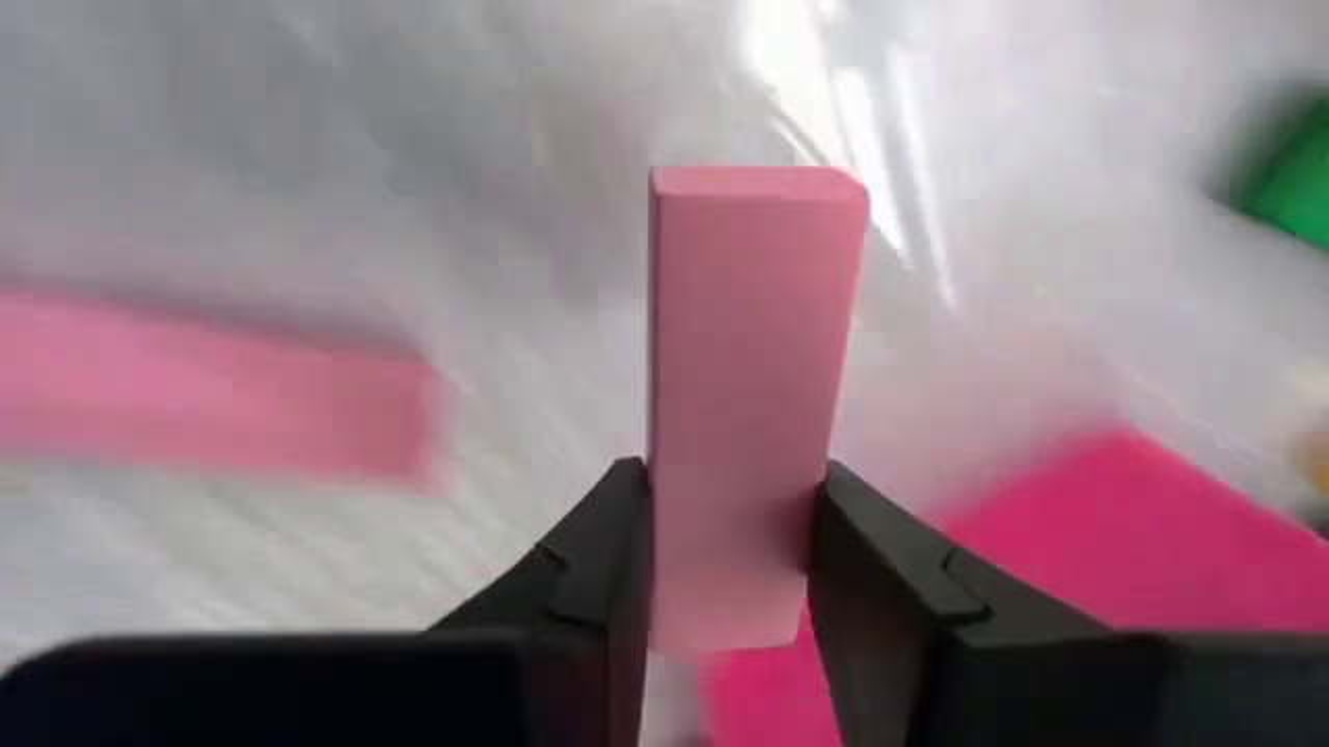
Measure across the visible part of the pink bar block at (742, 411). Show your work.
Actual size ~ 2.3 cm
Endpoints: (651, 411), (831, 411)
Apparent size = 831 - 651 = 180 px
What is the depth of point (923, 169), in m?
0.139
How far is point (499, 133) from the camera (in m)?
0.115
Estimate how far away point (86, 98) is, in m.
0.098
